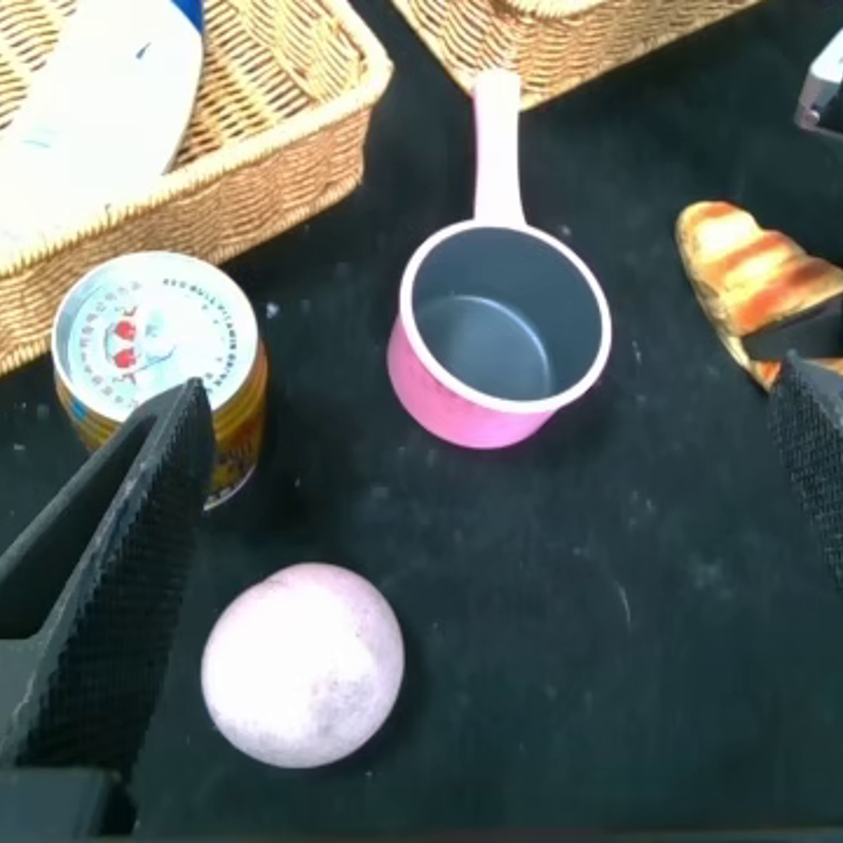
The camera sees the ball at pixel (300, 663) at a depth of 9 in.
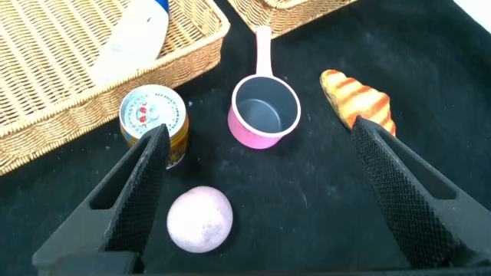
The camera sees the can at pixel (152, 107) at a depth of 9 in.
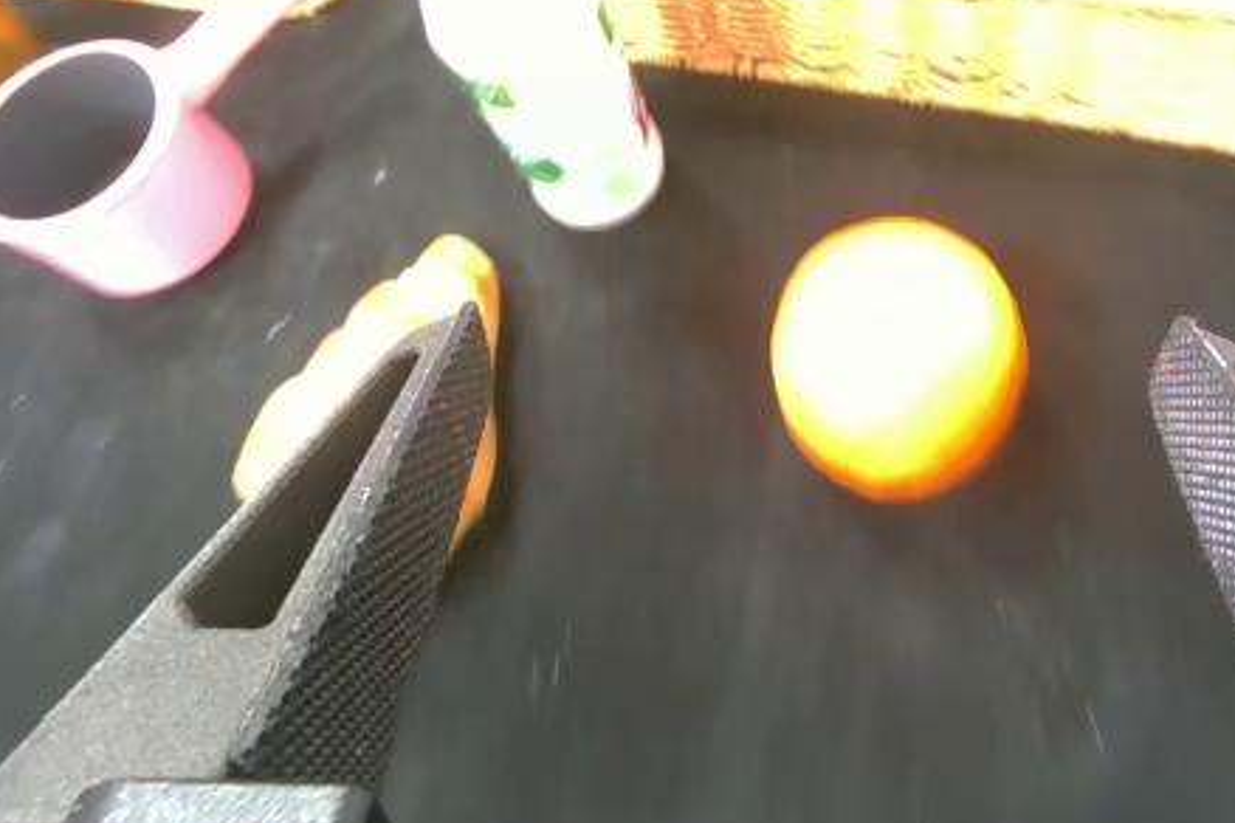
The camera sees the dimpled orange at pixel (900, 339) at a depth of 9 in.
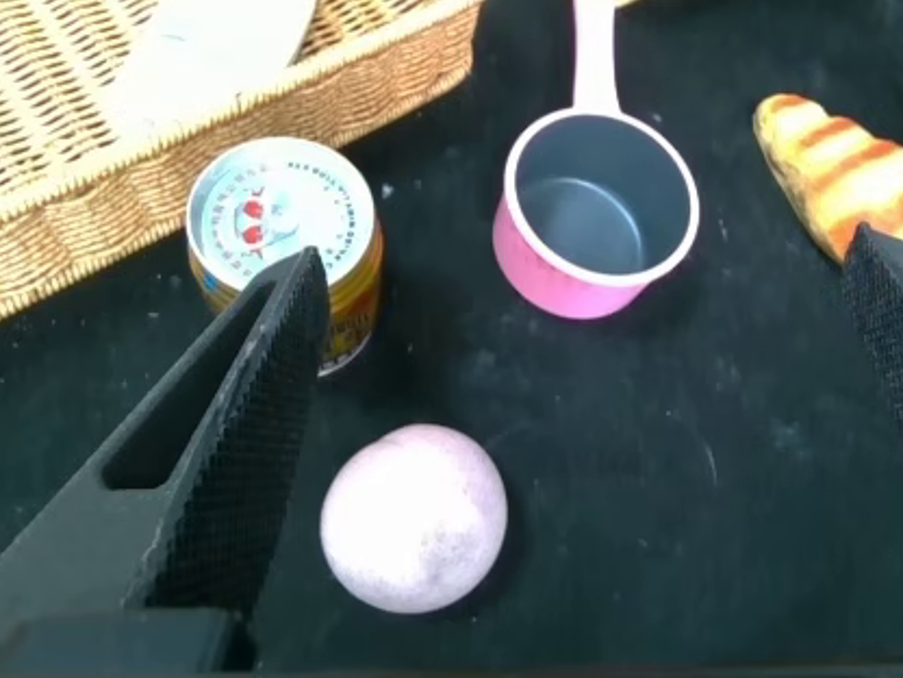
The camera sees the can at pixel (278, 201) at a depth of 9 in.
